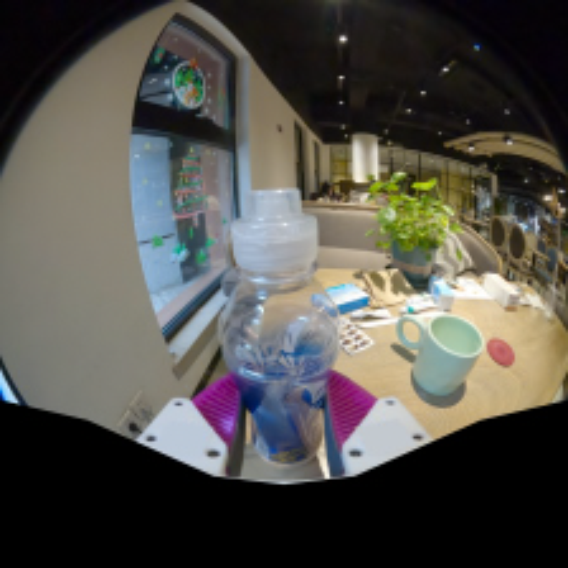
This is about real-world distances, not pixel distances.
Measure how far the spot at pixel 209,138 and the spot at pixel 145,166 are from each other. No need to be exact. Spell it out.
Twenty-four inches.

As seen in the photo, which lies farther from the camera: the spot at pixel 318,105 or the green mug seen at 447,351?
The spot at pixel 318,105.

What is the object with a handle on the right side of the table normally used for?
Holding drinks

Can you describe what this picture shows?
A gripper with magenta fingers holds a clear plastic bottle near a wooden table with a mug, a leafy plant and small items on it, beside a window in what looks like a café.

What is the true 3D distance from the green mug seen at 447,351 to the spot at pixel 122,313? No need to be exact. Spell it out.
Thirty-one inches.

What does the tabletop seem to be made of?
The tabletop seems to be made of light-coloured wood.

